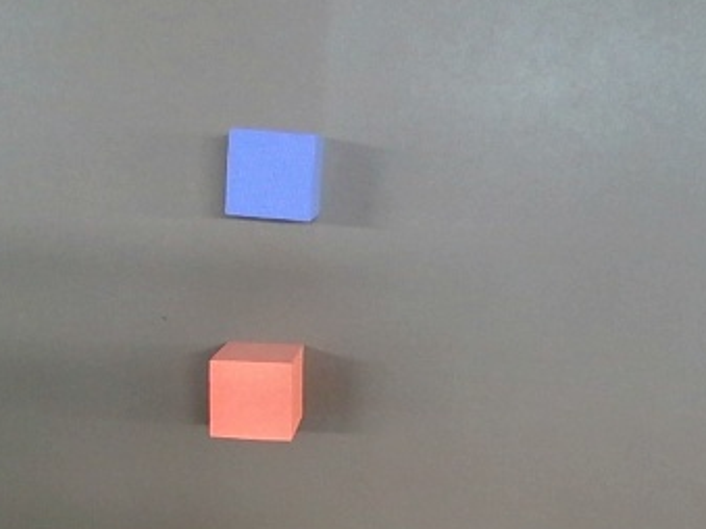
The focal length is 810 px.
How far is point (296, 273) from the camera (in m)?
0.639
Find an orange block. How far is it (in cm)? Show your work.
Position in the image: (253, 375)
Opposite edges: (211, 391), (300, 391)
Apparent size = 300 - 211 = 89 px
True size: about 6.6 cm
Distance from the camera = focal length * true size / apparent size = 810 * 6.6 / 89 = 60.1 cm
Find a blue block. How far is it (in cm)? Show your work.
Position in the image: (271, 163)
Opposite edges: (228, 173), (320, 177)
Apparent size = sqrt((320 - 228)^2 + (177 - 173)^2) = 92 px
True size: about 6.5 cm
Distance from the camera = focal length * true size / apparent size = 810 * 6.5 / 92 = 57.2 cm
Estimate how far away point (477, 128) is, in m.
0.608
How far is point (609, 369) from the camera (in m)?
0.646
